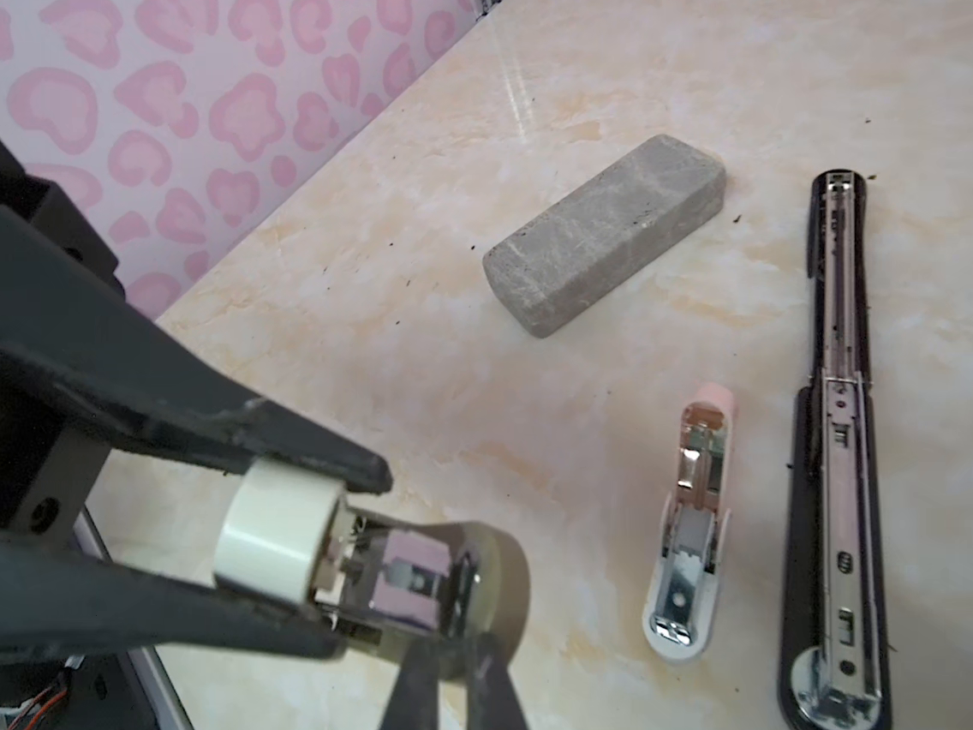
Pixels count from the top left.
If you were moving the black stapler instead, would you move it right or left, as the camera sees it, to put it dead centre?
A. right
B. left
B
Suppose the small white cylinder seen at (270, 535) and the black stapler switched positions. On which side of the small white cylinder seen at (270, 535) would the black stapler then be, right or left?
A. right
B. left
B
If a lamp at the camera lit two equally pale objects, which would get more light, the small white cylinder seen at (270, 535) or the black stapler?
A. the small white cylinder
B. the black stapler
A
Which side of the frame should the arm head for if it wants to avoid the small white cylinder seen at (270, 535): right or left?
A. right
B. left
A
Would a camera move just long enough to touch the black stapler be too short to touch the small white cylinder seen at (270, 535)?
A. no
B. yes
A
